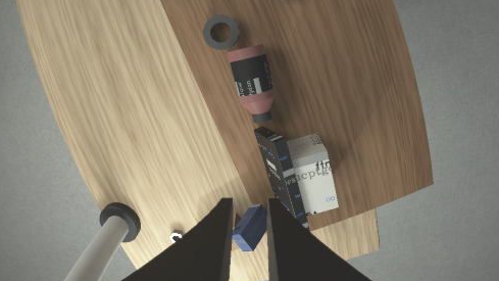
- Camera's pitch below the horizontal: 72 deg
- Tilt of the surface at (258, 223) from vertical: 32 deg
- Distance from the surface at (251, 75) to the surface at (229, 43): 0.07 meters
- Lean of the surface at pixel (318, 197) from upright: 90 deg
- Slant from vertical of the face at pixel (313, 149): 1 deg
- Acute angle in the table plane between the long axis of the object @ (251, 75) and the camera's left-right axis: 76 deg
